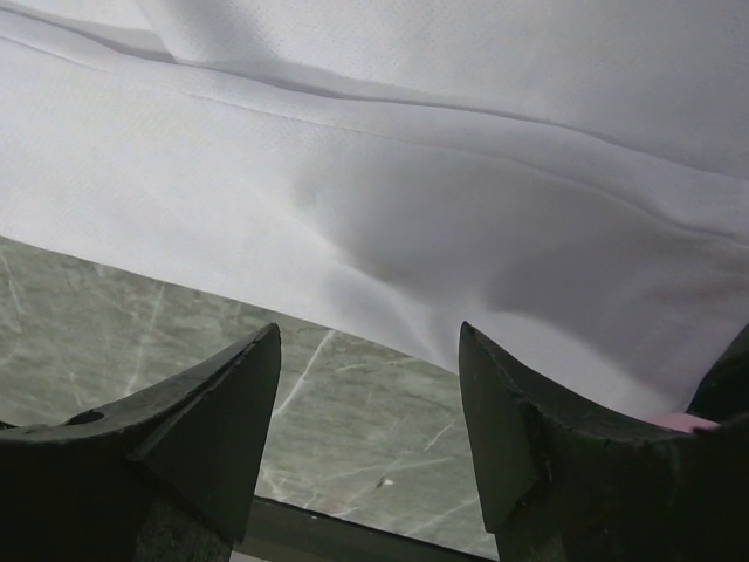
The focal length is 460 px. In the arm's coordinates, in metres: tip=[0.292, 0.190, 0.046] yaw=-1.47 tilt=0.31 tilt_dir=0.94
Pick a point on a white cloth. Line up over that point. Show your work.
White cloth: pixel (389, 172)
Spot straight below the gripper: (391, 273)
Offset right in the image ~ -0.001 m
Offset up in the image ~ 0.041 m
Image right, in the arm's axes = (cos(yaw), sin(yaw)) = (cos(-1.47), sin(-1.47)) = (0.101, -0.995)
Image up, in the arm's axes = (-sin(yaw), cos(yaw)) = (0.995, 0.101)
Move = offset right * image right + offset up * image up = -0.001 * (0.101, -0.995) + 0.041 * (0.995, 0.101) = (0.041, 0.005) m
New position = tip + move = (0.292, 0.190) + (0.041, 0.005) = (0.333, 0.195) m
Length of the move = sqrt(0.041**2 + 0.005**2) = 0.041 m
Lined up already (within 0.02 m)? 0.041 >= 0.02, so no
